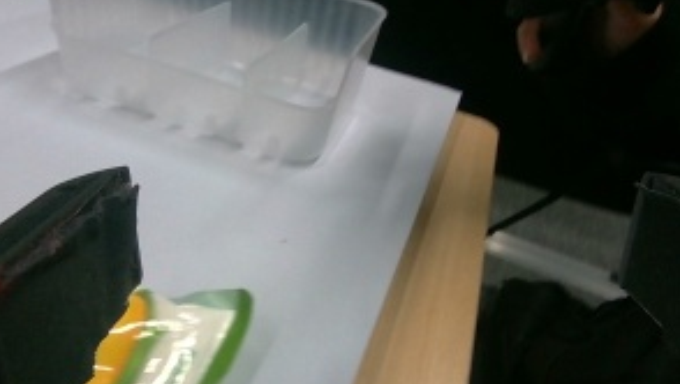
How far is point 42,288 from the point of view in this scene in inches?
2.35

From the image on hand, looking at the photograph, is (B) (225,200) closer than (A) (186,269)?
No

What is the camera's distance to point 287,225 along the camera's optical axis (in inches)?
12.20

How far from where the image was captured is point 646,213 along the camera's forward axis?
3.30 inches

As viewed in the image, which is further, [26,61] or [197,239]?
[26,61]

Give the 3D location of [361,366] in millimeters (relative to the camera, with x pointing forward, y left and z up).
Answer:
(251, -11, -86)

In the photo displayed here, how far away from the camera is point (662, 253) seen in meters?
0.08

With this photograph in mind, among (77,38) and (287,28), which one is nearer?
(77,38)

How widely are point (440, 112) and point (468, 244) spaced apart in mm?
175

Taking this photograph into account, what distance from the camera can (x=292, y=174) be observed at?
35.4cm

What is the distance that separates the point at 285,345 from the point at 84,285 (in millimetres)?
184

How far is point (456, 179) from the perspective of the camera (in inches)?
16.34

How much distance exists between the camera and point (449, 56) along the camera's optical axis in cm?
96.9

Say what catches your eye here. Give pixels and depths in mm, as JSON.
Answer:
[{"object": "bag", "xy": [156, 368], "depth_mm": 193}, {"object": "tray", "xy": [213, 56], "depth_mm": 436}]

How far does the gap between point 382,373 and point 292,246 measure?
0.291ft

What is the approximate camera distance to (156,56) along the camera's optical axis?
0.36 metres

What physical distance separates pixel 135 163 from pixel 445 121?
0.28 meters

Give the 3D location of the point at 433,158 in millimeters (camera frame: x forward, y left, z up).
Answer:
(411, -76, 28)
